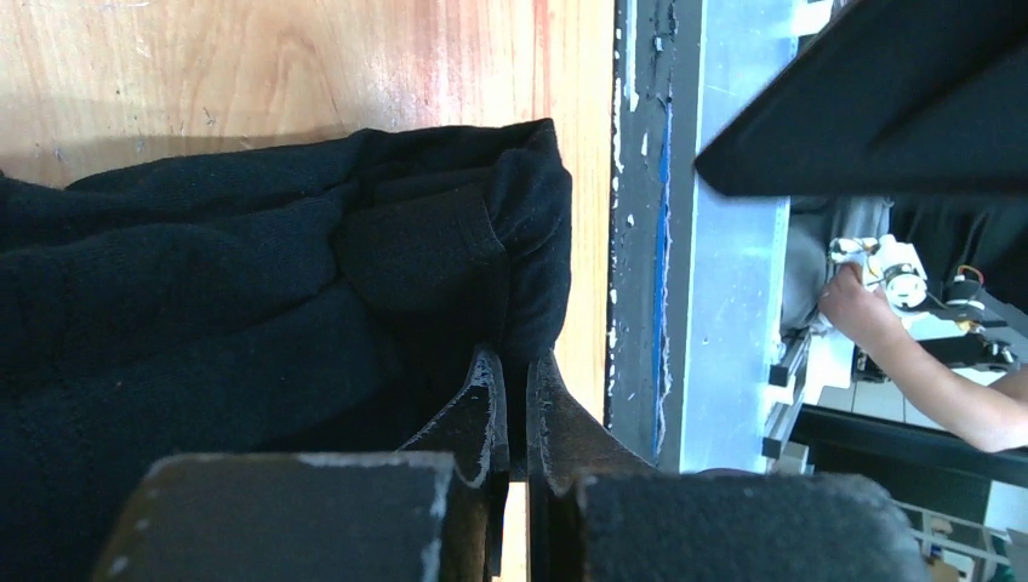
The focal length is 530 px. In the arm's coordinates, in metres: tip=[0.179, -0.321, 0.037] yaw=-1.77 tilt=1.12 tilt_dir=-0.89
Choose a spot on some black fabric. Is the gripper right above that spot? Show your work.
Black fabric: pixel (255, 296)
Spot straight below the gripper: (437, 341)
Offset right in the picture ≈ -0.067 m
Offset up in the picture ≈ 0.023 m
Picture right, in the arm's axes = (cos(yaw), sin(yaw)) = (cos(-1.77), sin(-1.77)) = (-0.198, -0.980)
Picture up, in the arm's axes = (-sin(yaw), cos(yaw)) = (0.980, -0.198)
Move = offset right · picture right + offset up · picture up = -0.067 · (-0.198, -0.980) + 0.023 · (0.980, -0.198) = (0.036, 0.061) m
Target = tip + move = (0.179, -0.321) + (0.036, 0.061) = (0.215, -0.260) m
Distance to move = √(0.036² + 0.061²) = 0.071 m
Lined up (within 0.02 m)? 0.071 ≥ 0.02, so no
